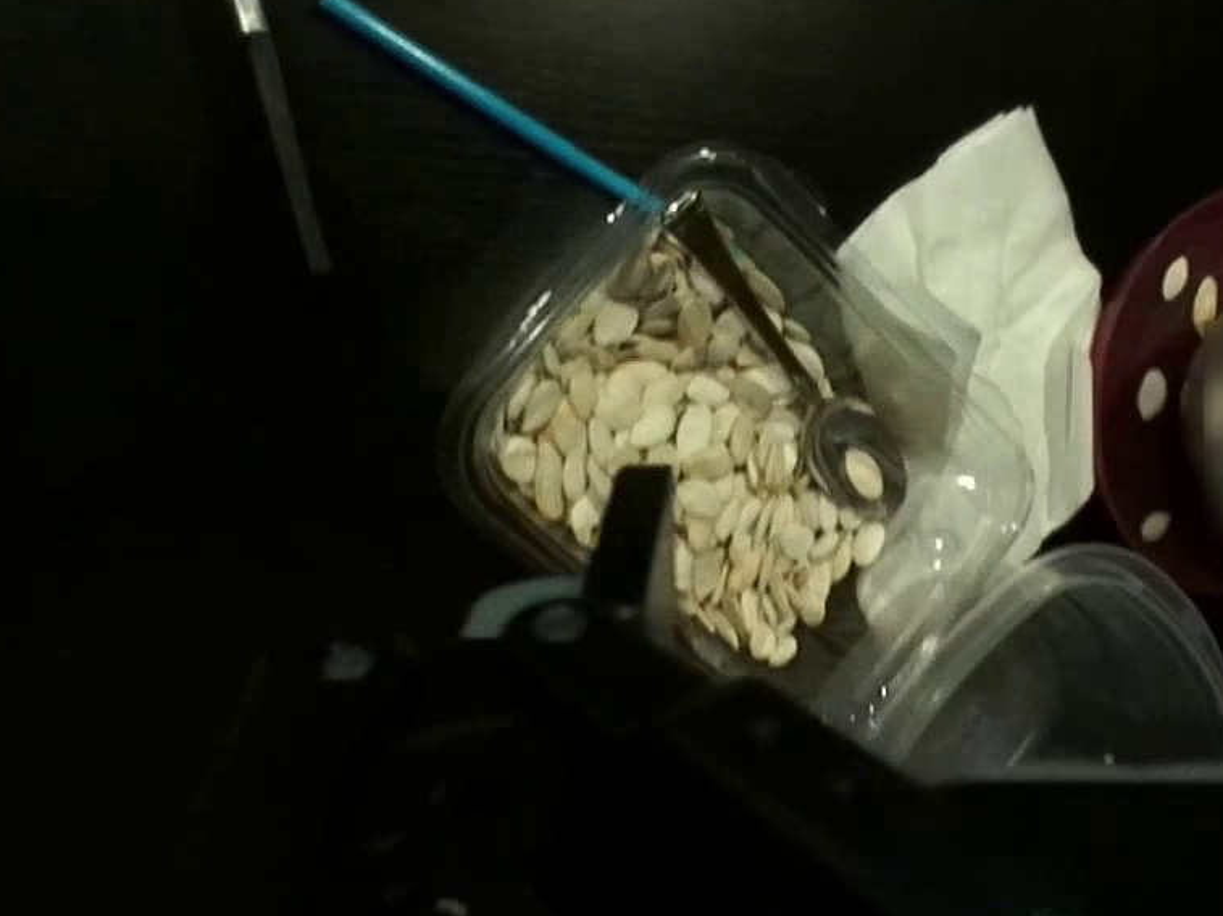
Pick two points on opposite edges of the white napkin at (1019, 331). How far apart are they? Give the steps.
True size ≈ 14.1 cm
Edges: (929, 170), (1093, 464)
Size in pixels = √((1093 − 929)² + (464 − 170)²) = 337 px
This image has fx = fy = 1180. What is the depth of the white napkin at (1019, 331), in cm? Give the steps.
Depth = focal length × true size ÷ size in pixels = 1180 × 14.1 ÷ 337 = 49.4 cm
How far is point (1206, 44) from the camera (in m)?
0.513
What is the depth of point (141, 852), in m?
0.376
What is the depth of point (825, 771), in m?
0.088
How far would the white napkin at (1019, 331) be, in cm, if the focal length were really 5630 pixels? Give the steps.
Depth = focal length × true size ÷ size in pixels = 5630 × 14.1 ÷ 337 = 235.6 cm
